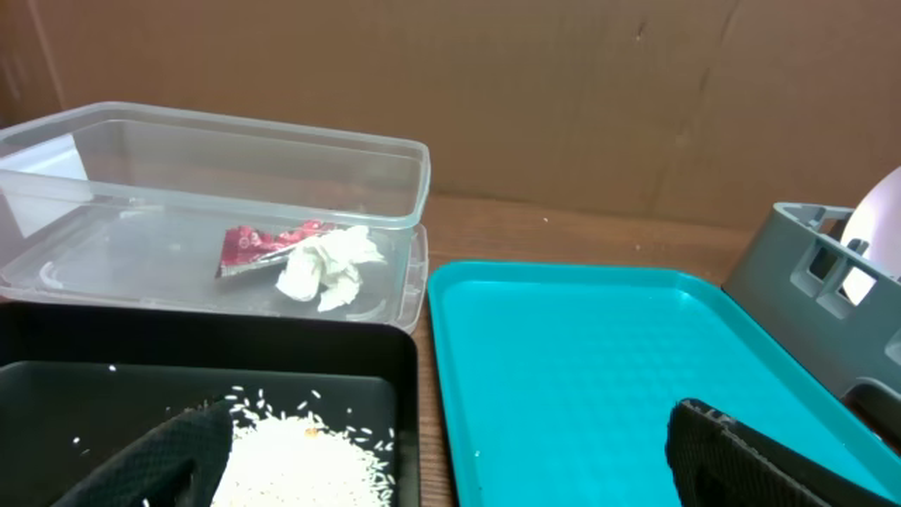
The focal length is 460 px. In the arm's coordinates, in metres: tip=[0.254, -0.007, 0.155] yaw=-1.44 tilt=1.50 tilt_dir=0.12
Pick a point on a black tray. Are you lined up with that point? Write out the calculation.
Black tray: at (66, 399)
Going straight down, the gripper lands: below the picture
Error right in the picture ≈ -0.206 m
Error up in the picture ≈ 0.122 m
Picture right, in the arm's axes = (cos(yaw), sin(yaw)) = (cos(-1.44), sin(-1.44)) = (0.130, -0.991)
Picture up, in the arm's axes = (-sin(yaw), cos(yaw)) = (0.991, 0.130)
Move = error right × picture right + error up × picture up = -0.206 × (0.130, -0.991) + 0.122 × (0.991, 0.130) = (0.094, 0.220) m
Goal = tip + move = (0.254, -0.007) + (0.094, 0.220) = (0.348, 0.213) m
Distance to move = √(0.094² + 0.220²) = 0.239 m
Lined up (within 0.02 m)? 0.239 ≥ 0.02, so no
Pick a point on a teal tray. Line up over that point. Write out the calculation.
Teal tray: at (577, 345)
Going straight down, the gripper lands: below the picture
Error right in the picture ≈ 0.130 m
Error up in the picture ≈ 0.228 m
Picture right, in the arm's axes = (cos(yaw), sin(yaw)) = (cos(-1.44), sin(-1.44)) = (0.130, -0.991)
Picture up, in the arm's axes = (-sin(yaw), cos(yaw)) = (0.991, 0.130)
Move = error right × picture right + error up × picture up = 0.130 × (0.130, -0.991) + 0.228 × (0.991, 0.130) = (0.243, -0.099) m
Goal = tip + move = (0.254, -0.007) + (0.243, -0.099) = (0.497, -0.106) m
Distance to move = √(0.243² + (-0.099)²) = 0.262 m
Lined up before moving (within 0.02 m)? 0.262 ≥ 0.02, so no
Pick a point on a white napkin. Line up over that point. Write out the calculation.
White napkin: at (327, 255)
Going straight down, the gripper lands: below the picture
Error right in the picture ≈ -0.079 m
Error up in the picture ≈ 0.228 m
Picture right, in the arm's axes = (cos(yaw), sin(yaw)) = (cos(-1.44), sin(-1.44)) = (0.130, -0.991)
Picture up, in the arm's axes = (-sin(yaw), cos(yaw)) = (0.991, 0.130)
Move = error right × picture right + error up × picture up = -0.079 × (0.130, -0.991) + 0.228 × (0.991, 0.130) = (0.216, 0.108) m
Goal = tip + move = (0.254, -0.007) + (0.216, 0.108) = (0.470, 0.101) m
Distance to move = √(0.216² + 0.108²) = 0.241 m
Lined up before moving (within 0.02 m)? 0.241 ≥ 0.02, so no
